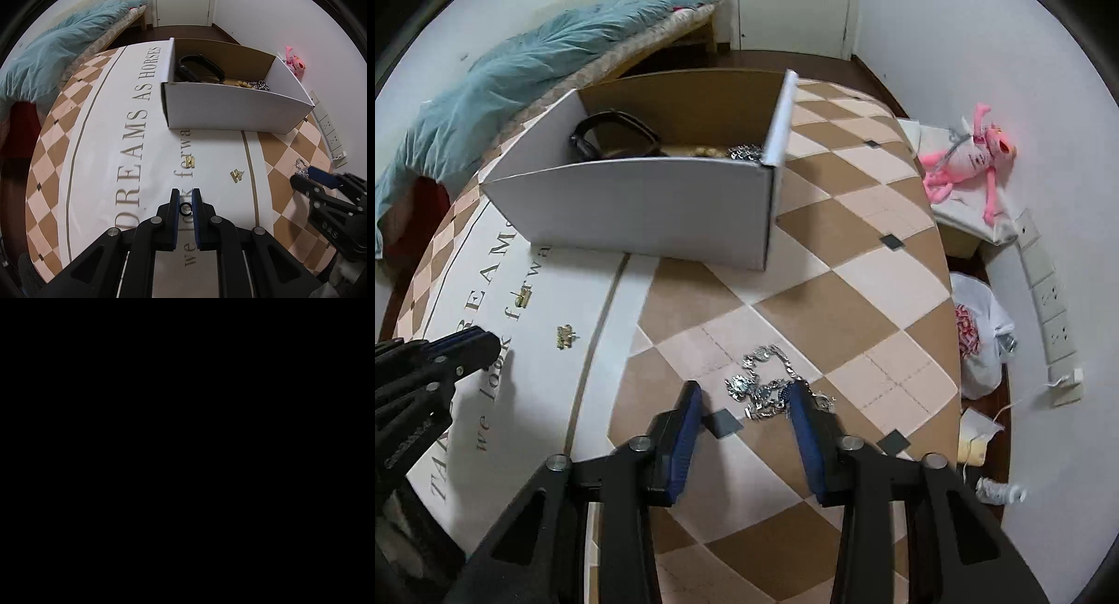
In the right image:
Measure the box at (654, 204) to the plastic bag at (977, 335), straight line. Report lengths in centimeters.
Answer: About 55.2 cm.
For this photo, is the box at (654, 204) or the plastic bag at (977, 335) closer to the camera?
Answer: The box is closest.
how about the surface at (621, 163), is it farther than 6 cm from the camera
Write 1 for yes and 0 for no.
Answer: 1
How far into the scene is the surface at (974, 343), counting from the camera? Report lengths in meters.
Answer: 0.401 m or so.
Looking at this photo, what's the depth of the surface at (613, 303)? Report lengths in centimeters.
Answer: Depth: 14.7 cm.
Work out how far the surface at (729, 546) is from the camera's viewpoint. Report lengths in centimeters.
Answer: Roughly 9.8 cm from the viewpoint.
